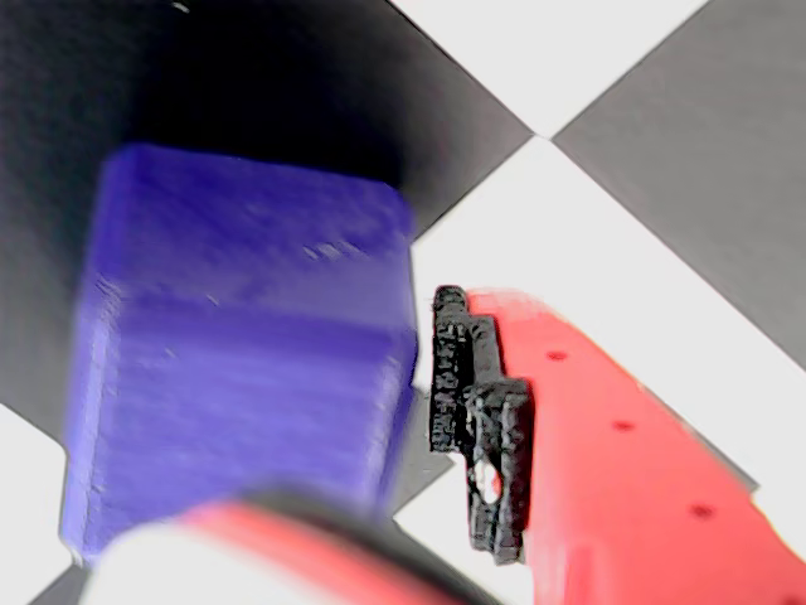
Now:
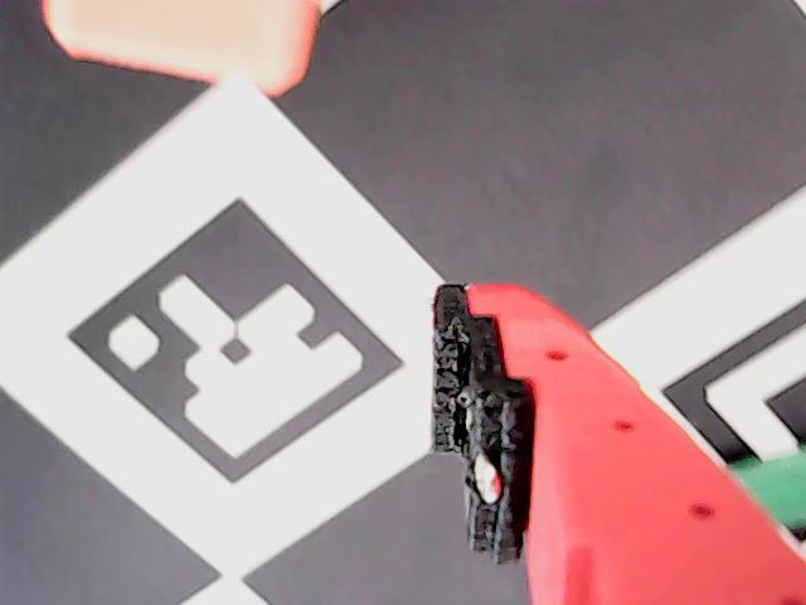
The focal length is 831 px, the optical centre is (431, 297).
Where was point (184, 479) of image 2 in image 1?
out of view
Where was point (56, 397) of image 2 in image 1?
out of view
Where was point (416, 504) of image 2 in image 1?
out of view
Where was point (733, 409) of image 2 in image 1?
out of view
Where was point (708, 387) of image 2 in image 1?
out of view
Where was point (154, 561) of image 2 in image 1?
out of view
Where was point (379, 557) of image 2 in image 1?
out of view
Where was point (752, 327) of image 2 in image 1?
out of view
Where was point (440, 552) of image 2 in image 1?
out of view
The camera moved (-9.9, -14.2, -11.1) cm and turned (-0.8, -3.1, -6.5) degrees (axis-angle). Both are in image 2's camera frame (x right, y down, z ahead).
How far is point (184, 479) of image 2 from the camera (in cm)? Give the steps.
Same point in image 1: out of view, so can't triangulate
Depth ≈ 12.8 cm
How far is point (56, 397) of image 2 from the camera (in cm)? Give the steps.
Same point in image 1: out of view, so can't triangulate
Depth ≈ 12.3 cm
